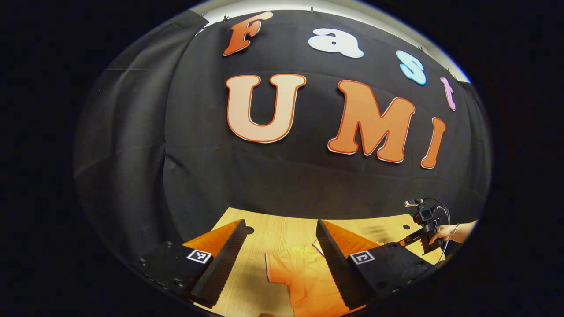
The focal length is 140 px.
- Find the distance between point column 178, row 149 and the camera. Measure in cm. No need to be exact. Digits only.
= 50
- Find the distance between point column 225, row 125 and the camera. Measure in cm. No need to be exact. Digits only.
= 54
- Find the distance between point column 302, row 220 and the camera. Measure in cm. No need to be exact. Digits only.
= 63
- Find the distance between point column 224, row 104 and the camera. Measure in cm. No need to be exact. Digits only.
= 52
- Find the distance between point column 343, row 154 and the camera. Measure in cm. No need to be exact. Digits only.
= 51
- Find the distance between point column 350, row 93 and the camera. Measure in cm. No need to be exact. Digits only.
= 42
